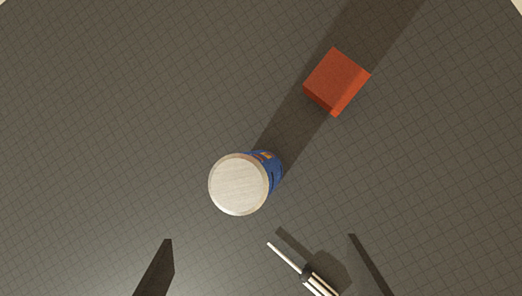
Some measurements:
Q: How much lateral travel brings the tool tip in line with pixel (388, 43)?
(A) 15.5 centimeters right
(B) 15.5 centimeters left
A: (A) 15.5 centimeters right
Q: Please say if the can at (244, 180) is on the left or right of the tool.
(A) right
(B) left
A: (B) left
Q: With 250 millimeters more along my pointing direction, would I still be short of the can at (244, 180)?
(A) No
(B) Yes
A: (A) No
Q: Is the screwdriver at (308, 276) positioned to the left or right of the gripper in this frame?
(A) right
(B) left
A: (A) right
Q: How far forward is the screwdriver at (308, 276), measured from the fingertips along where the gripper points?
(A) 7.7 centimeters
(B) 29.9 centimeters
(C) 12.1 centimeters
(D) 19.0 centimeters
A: (D) 19.0 centimeters
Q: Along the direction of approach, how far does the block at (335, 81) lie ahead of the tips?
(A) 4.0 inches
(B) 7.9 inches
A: (B) 7.9 inches
